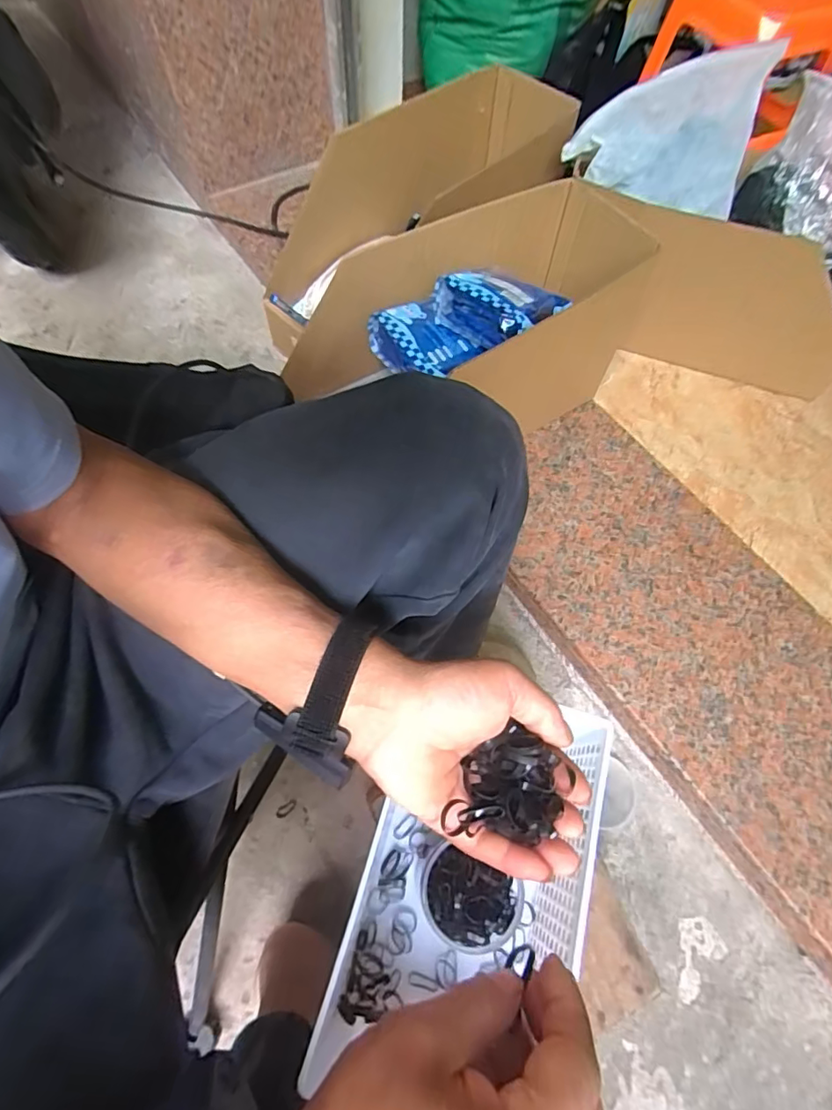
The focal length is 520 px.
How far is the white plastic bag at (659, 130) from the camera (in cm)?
76.5
